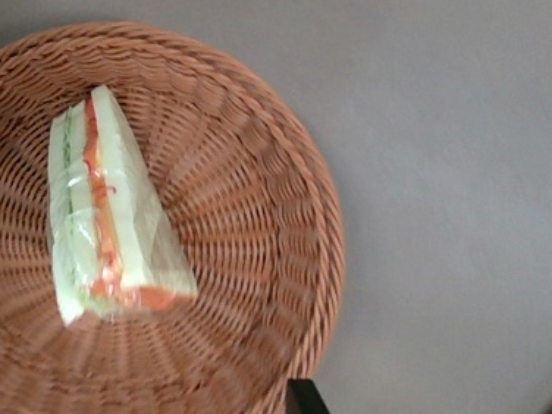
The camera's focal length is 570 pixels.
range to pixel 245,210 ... 0.39 meters.
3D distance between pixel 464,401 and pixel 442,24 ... 0.27 meters.
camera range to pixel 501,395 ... 0.44 meters.
